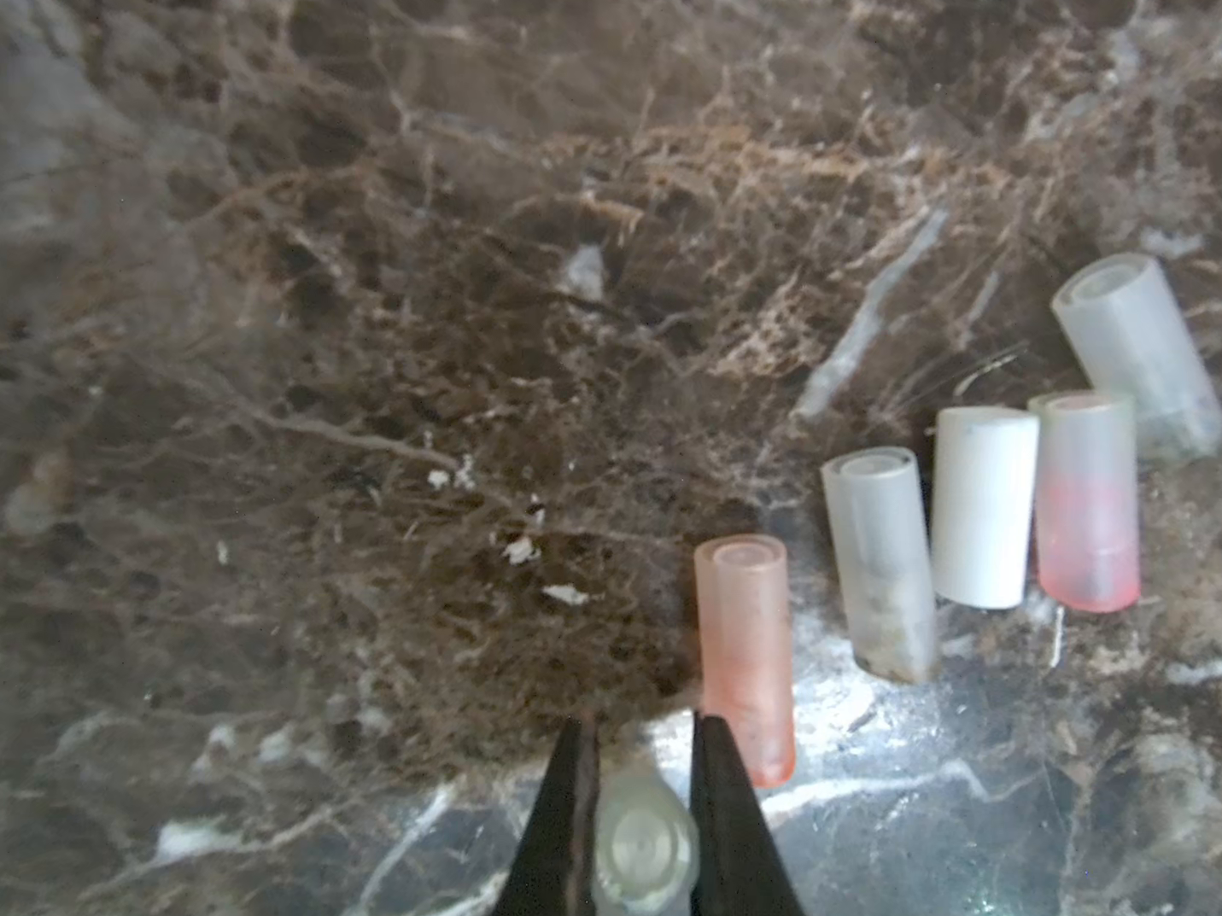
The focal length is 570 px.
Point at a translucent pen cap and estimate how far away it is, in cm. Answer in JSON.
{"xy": [1119, 312], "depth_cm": 9.8}
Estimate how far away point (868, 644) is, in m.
0.101
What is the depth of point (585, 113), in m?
0.088
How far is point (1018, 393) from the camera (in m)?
0.110
